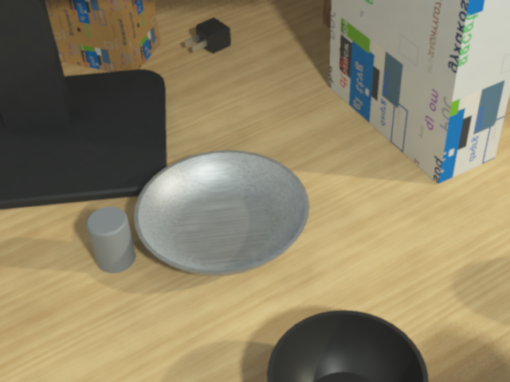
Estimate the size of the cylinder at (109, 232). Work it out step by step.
Actual size ~ 4.8 cm
Edge pixels: (103, 207), (119, 271)
Size in the image = sqrt((119 - 103)**2 + (271 - 207)**2) = 66 px
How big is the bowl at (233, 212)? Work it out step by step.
Actual size ~ 12.7 cm
Edge pixels: (135, 212), (308, 212)
Size in the image = 308 - 135 = 173 px
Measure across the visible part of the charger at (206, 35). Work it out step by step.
Actual size ~ 3.3 cm
Edge pixels: (201, 22), (214, 53)
Size in the image = sqrt((214 - 201)**2 + (53 - 22)**2) = 34 px
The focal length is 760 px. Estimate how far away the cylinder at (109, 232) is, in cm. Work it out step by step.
Distance from the camera = focal length * actual size / size in the image = 760 * 4.8 / 66 = 55.3 cm
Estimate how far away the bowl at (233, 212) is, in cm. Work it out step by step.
Distance from the camera = focal length * actual size / size in the image = 760 * 12.7 / 173 = 55.8 cm
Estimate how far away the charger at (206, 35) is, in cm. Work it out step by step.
Distance from the camera = focal length * actual size / size in the image = 760 * 3.3 / 34 = 73.8 cm
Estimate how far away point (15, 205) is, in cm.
60.0
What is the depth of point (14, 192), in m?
0.60
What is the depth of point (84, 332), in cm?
51.4
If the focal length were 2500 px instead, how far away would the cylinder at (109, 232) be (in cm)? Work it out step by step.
Distance from the camera = focal length * actual size / size in the image = 2500 * 4.8 / 66 = 181.8 cm
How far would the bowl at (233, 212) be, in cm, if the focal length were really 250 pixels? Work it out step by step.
Distance from the camera = focal length * actual size / size in the image = 250 * 12.7 / 173 = 18.4 cm
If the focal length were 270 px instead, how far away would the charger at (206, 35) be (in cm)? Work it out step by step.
Distance from the camera = focal length * actual size / size in the image = 270 * 3.3 / 34 = 26.2 cm
